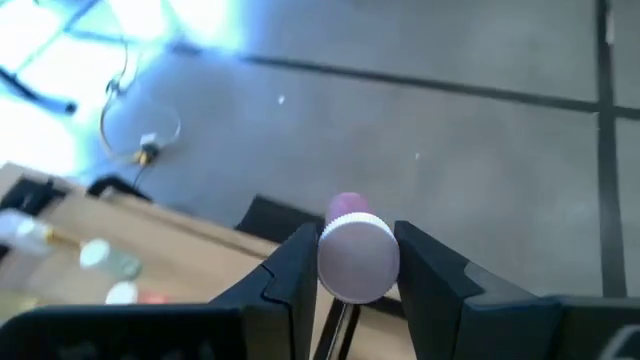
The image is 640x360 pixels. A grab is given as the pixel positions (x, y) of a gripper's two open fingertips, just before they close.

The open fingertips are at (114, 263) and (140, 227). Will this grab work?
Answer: No

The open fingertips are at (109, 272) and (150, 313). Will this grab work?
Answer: No

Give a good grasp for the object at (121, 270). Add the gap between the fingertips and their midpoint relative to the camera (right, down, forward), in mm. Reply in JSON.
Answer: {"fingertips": [[102, 284], [122, 241]], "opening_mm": 48, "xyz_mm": [-236, 90, 355]}

